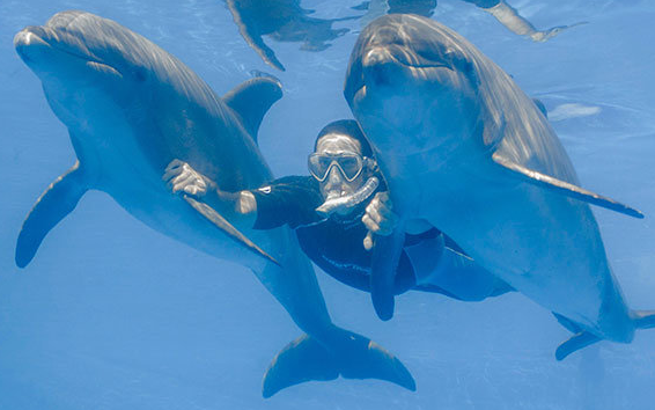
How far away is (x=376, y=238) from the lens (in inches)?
187

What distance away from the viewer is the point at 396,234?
4.58m

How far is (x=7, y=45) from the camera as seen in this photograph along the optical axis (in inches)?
595

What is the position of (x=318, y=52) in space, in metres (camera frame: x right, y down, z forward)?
(-0.21, -3.63, 14.68)

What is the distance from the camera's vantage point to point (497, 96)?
170 inches

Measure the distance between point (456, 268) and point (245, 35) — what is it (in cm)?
870

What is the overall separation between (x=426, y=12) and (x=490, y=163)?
31.6 ft

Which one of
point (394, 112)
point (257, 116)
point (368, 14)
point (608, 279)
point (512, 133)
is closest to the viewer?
point (394, 112)

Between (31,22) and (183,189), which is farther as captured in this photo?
(31,22)

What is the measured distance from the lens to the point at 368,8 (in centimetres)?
1242

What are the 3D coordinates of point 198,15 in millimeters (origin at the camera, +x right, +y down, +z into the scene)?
(-2722, -3994, 12889)

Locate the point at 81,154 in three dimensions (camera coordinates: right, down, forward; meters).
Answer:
(-2.21, -0.45, 5.47)

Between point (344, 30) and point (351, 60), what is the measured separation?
9987mm

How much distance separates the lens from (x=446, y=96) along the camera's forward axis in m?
3.62

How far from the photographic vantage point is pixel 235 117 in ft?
21.4

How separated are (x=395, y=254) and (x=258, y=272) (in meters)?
2.65

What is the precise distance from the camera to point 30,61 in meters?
4.38

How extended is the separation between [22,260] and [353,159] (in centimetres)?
412

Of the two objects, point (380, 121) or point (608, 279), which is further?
point (608, 279)

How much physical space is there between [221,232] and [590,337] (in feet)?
15.8

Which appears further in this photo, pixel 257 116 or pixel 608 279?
pixel 257 116

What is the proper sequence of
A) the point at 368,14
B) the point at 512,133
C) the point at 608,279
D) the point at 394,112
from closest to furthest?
the point at 394,112, the point at 512,133, the point at 608,279, the point at 368,14

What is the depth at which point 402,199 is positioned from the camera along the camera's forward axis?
4.26 metres
